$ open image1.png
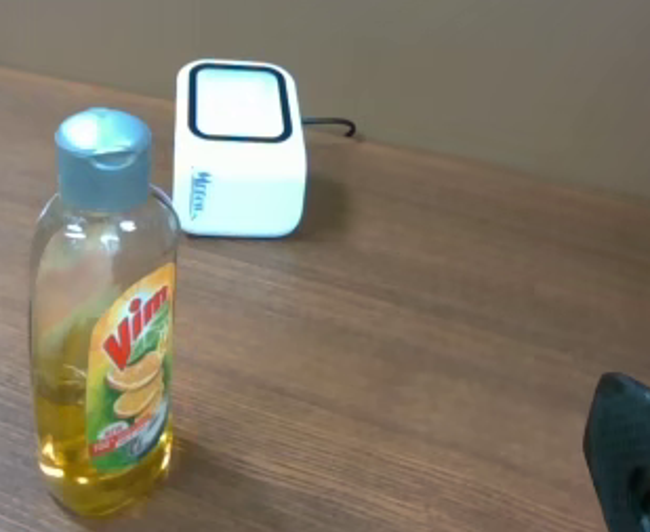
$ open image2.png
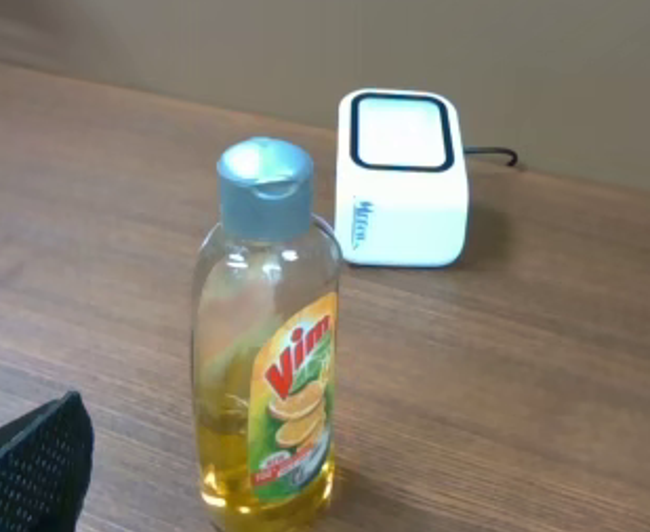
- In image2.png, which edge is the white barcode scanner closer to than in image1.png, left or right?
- Right.
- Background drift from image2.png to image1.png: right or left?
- Left.
